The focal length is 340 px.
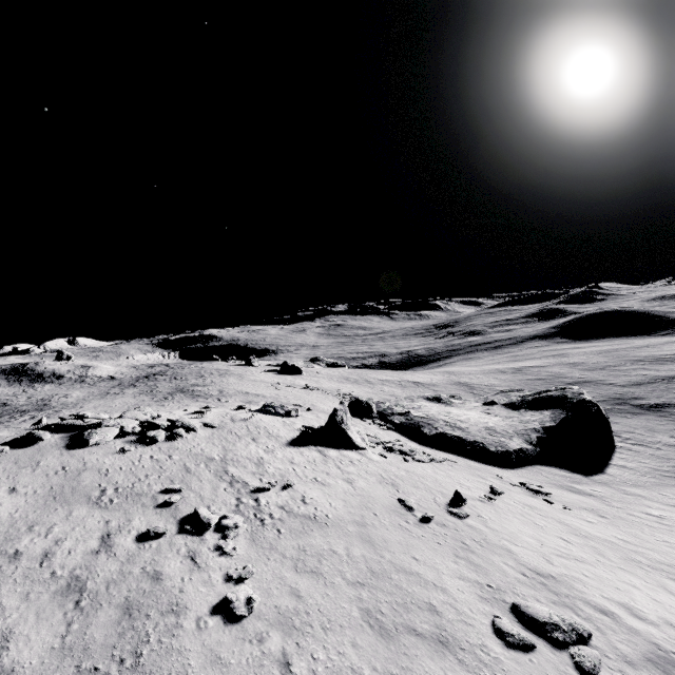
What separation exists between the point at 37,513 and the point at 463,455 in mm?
27992

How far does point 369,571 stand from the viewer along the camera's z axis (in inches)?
459

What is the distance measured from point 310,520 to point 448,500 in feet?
26.8

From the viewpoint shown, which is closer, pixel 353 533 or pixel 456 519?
pixel 353 533

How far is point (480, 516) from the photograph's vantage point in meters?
16.8

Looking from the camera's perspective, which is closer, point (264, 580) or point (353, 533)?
point (264, 580)

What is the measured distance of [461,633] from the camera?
9.62 m

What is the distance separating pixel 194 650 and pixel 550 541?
49.0 ft

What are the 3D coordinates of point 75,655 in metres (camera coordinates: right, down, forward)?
(-6.12, 7.42, 7.88)

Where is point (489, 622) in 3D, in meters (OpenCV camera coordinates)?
(4.57, 8.55, 10.12)

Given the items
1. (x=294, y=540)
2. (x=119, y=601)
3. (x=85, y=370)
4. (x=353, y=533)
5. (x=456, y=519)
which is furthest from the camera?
(x=85, y=370)

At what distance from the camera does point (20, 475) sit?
539 inches

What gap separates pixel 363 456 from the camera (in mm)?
22641

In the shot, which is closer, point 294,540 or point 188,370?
point 294,540

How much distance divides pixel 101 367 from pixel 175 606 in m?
85.7

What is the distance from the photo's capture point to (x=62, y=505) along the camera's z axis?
494 inches

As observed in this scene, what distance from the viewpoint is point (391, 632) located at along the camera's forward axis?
9359 mm

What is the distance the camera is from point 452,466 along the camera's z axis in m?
25.0

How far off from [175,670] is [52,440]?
13.7m

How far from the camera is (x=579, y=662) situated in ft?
29.7

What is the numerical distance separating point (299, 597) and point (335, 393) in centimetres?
4213

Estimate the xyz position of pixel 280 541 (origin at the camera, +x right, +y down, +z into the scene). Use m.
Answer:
(-2.15, 7.62, 12.61)

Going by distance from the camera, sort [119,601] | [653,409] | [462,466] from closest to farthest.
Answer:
[119,601] → [462,466] → [653,409]
